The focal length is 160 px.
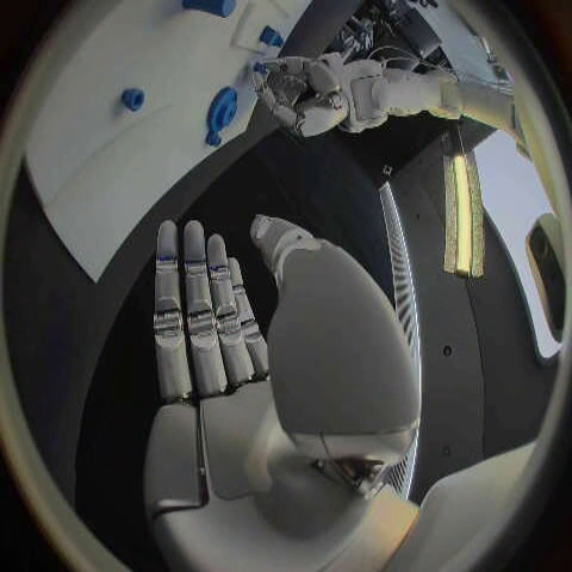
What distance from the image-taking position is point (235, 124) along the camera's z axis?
0.841ft

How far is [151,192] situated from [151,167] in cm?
3.2

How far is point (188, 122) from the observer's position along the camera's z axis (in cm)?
13.9

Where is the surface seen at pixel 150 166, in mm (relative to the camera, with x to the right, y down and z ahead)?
(-149, -107, 125)

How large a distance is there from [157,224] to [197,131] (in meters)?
0.138

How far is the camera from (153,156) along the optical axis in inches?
4.75

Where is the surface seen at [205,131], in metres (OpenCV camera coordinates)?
(-0.117, -0.186, 0.185)

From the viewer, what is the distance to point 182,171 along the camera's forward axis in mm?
193

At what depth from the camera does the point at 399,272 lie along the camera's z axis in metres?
1.724

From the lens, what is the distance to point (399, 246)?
1.827m

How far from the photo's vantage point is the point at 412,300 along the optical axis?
4.747 feet

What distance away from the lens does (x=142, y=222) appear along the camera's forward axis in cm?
17.5

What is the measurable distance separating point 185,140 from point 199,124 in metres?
0.028

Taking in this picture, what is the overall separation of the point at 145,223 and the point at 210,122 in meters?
0.154

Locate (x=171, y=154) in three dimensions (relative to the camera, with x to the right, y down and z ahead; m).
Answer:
(-0.140, -0.132, 0.147)

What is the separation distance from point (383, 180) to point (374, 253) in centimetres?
165.3

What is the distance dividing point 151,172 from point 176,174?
5.7 cm

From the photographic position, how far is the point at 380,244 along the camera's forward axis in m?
1.819
